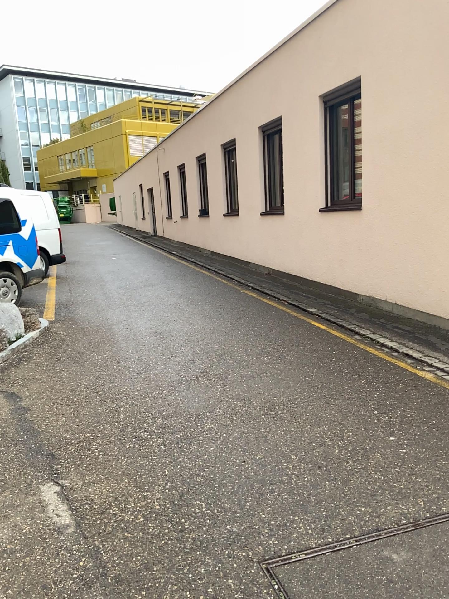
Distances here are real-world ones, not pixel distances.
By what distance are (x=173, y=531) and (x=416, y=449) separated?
64.1 inches

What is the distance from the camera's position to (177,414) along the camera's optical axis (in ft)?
12.0

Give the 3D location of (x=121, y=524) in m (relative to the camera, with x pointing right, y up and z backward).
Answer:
(-0.50, -1.13, -2.43)

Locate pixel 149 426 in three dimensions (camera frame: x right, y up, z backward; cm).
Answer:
(-52, -93, -348)

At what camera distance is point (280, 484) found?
2.75 metres

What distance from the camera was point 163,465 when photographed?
2963mm

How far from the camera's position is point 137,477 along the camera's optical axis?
112 inches

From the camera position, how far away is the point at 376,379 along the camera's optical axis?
434 centimetres

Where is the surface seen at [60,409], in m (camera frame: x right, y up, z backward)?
(-1.23, -0.88, -3.77)

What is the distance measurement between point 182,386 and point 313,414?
116cm

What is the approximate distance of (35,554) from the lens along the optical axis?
2.24 meters

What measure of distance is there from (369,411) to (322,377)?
769mm

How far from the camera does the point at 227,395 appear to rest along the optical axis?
4004 mm

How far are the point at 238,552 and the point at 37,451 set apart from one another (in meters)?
1.55

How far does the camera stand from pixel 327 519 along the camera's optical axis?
2.44 meters

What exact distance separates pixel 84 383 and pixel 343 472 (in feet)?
7.85

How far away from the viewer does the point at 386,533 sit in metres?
2.33
